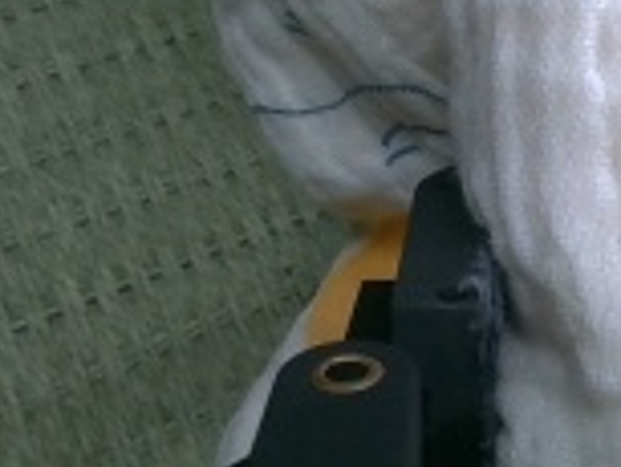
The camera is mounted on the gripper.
> how far away is the cloth at 602,99 from the camera in this shot
Give it in m. Format: JSON
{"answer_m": 0.077}
> how far away is the spot at pixel 302,91 from the camera in this shot
Give it in m. Format: JSON
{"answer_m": 0.114}
> how far away is the spot at pixel 448,75 from the camera in this shot
Give it in m. Format: JSON
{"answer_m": 0.096}
